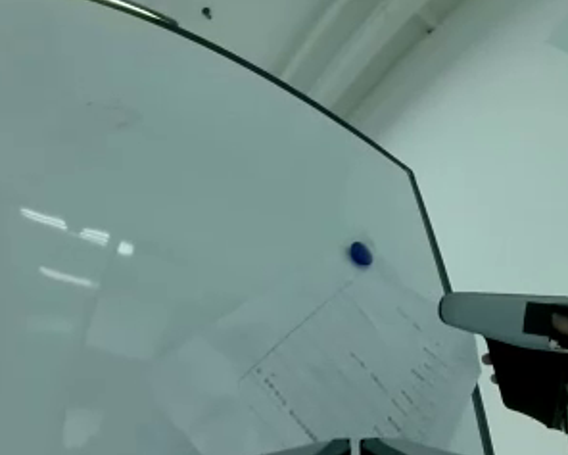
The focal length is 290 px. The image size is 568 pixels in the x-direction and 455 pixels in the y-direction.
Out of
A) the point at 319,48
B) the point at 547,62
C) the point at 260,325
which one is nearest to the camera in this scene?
the point at 260,325

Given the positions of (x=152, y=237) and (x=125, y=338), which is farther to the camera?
(x=152, y=237)

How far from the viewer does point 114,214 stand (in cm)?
20.8

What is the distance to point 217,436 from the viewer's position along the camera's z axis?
0.141 m

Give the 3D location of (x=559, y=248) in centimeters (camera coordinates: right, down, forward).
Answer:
(76.1, 1.6, 59.1)

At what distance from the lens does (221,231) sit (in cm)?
24.4

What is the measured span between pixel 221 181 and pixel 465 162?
1.148 meters

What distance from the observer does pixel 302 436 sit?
0.158m

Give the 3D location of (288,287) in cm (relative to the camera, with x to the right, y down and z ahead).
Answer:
(0.3, 4.9, 23.9)

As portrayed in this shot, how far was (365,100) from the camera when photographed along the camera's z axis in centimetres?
215.2

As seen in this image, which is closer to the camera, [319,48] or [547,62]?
[547,62]

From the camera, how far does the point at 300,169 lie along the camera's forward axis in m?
0.361

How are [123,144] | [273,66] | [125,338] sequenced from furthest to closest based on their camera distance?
[273,66]
[123,144]
[125,338]

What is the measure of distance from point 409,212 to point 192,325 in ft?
1.314

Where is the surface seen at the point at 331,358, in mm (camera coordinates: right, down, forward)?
(35, 103, 211)

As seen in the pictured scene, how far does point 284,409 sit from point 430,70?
6.610 feet

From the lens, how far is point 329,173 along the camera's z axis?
39.3 centimetres

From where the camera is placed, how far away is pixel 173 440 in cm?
13.1

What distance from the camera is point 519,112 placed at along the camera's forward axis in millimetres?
934

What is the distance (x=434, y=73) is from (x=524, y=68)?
0.604m

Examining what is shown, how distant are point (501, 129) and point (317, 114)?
0.958 meters

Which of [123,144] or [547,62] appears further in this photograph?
[547,62]

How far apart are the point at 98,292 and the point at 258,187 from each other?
6.96 inches
